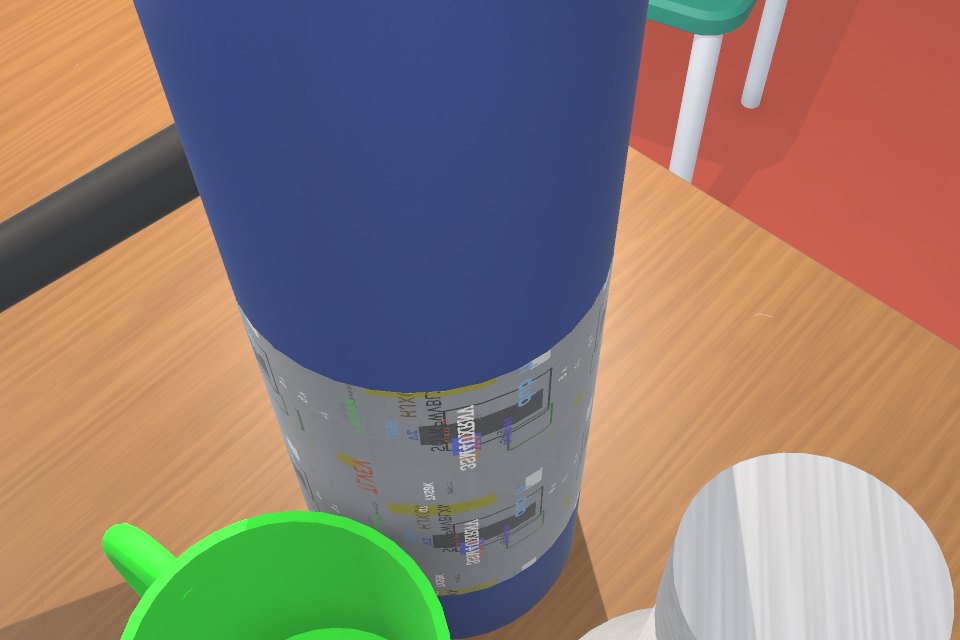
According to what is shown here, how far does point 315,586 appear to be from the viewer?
31.6 cm

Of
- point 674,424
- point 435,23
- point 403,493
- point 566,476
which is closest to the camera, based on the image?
point 435,23

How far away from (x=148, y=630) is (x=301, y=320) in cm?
11.1

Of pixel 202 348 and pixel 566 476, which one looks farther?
pixel 202 348

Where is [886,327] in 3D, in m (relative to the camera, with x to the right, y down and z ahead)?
(0.155, 0.003, 0.413)

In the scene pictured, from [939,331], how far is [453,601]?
48.02 inches

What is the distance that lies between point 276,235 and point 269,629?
0.606 feet

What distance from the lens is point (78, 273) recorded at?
43.4 centimetres

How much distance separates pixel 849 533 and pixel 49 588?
1.013ft

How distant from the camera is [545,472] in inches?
10.78

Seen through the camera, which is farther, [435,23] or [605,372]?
[605,372]

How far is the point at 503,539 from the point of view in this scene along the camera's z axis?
29.1 centimetres

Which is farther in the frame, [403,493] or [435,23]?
[403,493]

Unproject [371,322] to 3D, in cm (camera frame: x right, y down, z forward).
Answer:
(-2.0, 0.0, 20.0)

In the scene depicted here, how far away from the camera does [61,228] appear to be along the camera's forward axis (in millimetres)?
306

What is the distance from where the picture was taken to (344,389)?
223mm

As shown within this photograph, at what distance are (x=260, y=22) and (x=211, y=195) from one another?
0.049 metres

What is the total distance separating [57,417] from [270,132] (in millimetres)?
271

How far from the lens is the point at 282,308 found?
0.208 m

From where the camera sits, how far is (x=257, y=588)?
306 mm

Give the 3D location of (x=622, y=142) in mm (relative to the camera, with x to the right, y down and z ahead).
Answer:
(26, -33, 198)

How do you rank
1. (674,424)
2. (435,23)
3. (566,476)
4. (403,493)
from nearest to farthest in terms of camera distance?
(435,23)
(403,493)
(566,476)
(674,424)

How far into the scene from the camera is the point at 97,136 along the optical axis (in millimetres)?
477
